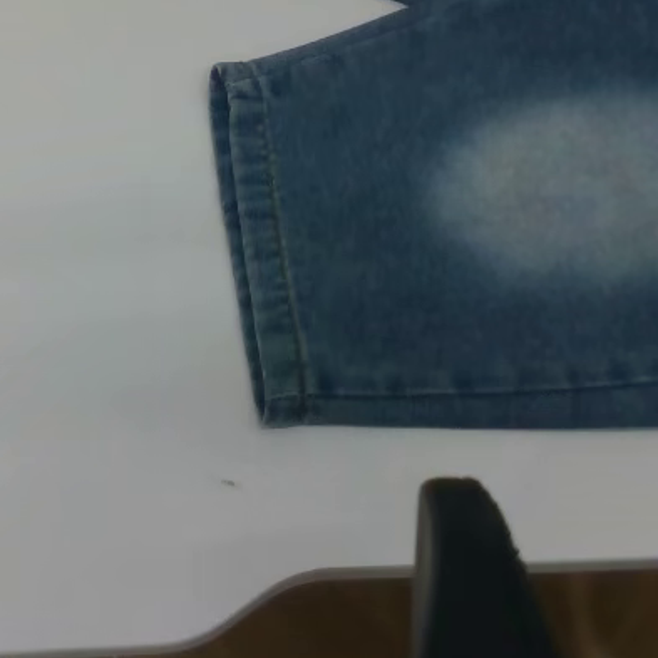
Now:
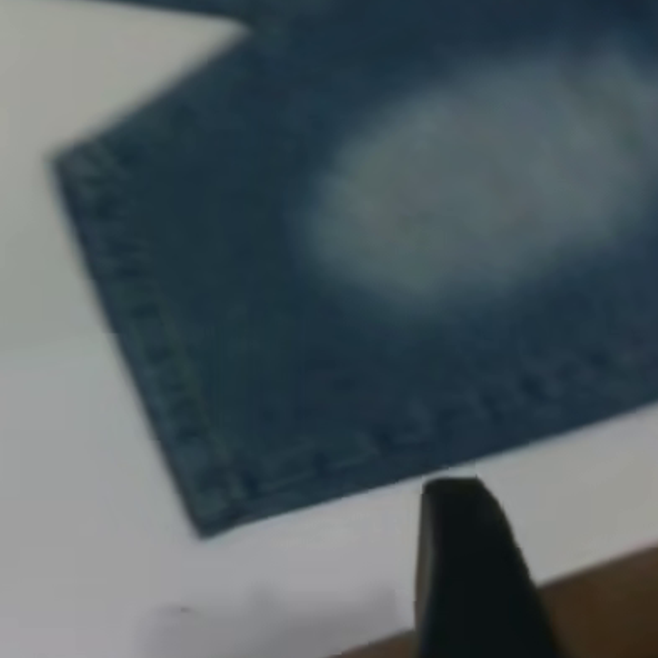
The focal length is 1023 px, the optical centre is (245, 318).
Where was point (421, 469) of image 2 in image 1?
[491, 423]
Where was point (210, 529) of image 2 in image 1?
[275, 418]
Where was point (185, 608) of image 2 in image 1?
[231, 484]
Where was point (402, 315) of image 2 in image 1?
[505, 280]
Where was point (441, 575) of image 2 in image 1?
on the gripper
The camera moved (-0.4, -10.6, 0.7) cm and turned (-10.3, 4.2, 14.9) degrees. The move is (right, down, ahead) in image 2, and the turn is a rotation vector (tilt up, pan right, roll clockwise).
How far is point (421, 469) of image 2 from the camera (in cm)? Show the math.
Match in image 1: (491, 423)
Lens distortion: small
Corrected for the turn = (491, 423) rotated by (10.3, -4.2, -14.9) degrees = (409, 184)
Disparity in y = 184 - 469 = -285 px
Pixels from centre = 184 - 318 = -134 px
Depth = (focal length * move down - pixels from centre * move ahead) / disparity = (1023 * (-10.6) - (-134) * 0.7) / (-285) = (-10843.8 - (-93.8)) / (-285) = -10750 / (-285) = 37.7 cm
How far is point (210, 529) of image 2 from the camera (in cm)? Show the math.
Match in image 1: (275, 418)
Lens distortion: small
Corrected for the turn = (275, 418) rotated by (10.3, -4.2, -14.9) degrees = (201, 234)
Disparity in y = 234 - 529 = -295 px
Pixels from centre = 234 - 318 = -84 px
Depth = (focal length * move down - pixels from centre * move ahead) / disparity = (1023 * (-10.6) - (-84) * 0.7) / (-295) = (-10843.8 - (-58.8)) / (-295) = -10785 / (-295) = 36.6 cm
